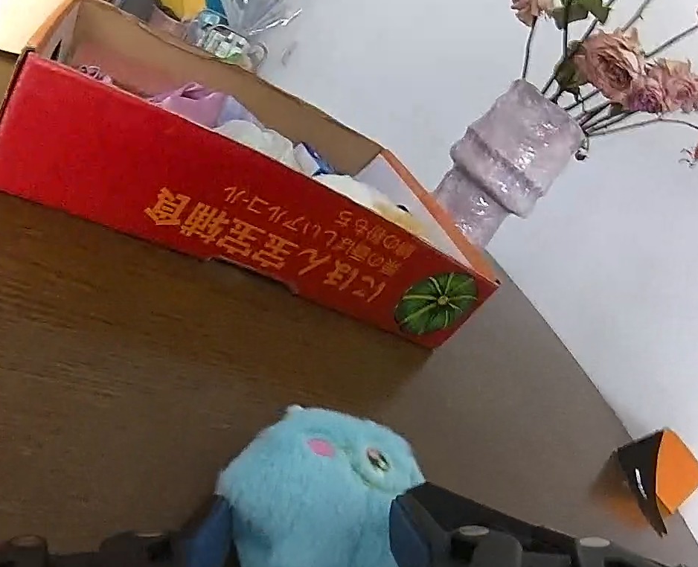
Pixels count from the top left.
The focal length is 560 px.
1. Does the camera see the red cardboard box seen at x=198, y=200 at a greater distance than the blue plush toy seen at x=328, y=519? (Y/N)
Y
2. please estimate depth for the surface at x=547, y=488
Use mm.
Estimated at 356 mm.
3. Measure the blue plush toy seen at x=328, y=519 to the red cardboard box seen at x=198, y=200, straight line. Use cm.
Just about 18.3 cm.
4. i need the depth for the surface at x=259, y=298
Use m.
Depth: 0.307 m.
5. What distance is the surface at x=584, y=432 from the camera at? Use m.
The depth is 0.520 m.
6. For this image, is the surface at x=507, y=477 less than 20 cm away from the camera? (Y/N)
N
